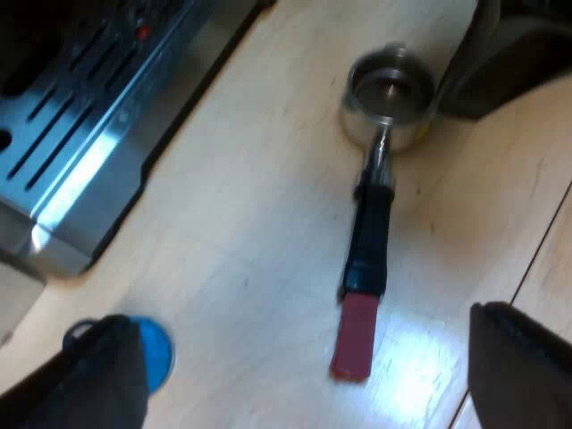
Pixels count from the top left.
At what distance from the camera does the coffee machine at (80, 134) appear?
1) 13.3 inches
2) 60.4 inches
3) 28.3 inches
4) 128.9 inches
1) 13.3 inches
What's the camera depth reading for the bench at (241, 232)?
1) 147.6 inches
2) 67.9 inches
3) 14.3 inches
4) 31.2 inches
3) 14.3 inches
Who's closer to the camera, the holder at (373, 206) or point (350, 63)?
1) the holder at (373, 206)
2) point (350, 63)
1) the holder at (373, 206)
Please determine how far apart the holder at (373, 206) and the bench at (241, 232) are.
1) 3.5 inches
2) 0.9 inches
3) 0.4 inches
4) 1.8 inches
1) 3.5 inches
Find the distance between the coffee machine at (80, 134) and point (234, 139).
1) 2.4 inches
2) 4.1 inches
2) 4.1 inches
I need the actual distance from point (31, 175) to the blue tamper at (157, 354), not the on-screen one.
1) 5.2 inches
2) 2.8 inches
1) 5.2 inches
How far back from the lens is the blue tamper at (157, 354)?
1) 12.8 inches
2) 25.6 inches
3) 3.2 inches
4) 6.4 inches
1) 12.8 inches
